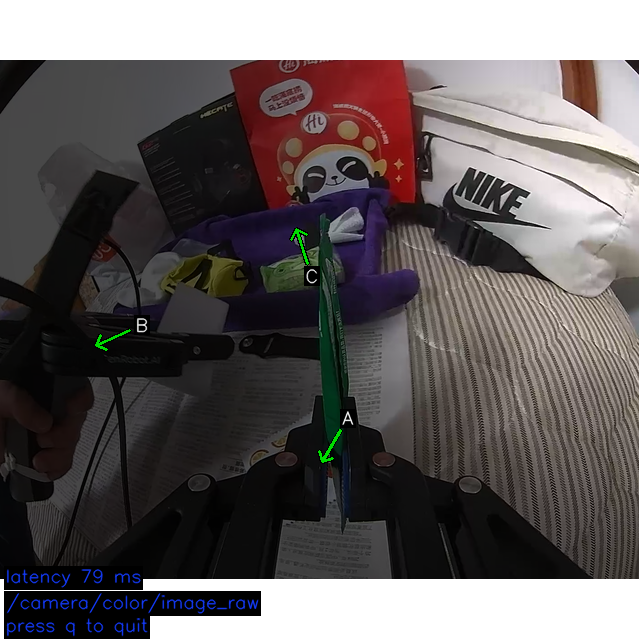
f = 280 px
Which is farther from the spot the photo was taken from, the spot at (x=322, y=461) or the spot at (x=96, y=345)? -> That's the spot at (x=96, y=345).
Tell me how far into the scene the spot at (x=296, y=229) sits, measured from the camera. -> About 15.4 in from the camera.
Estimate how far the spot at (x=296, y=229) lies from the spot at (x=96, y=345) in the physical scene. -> Roughly 13.0 in in a straight line.
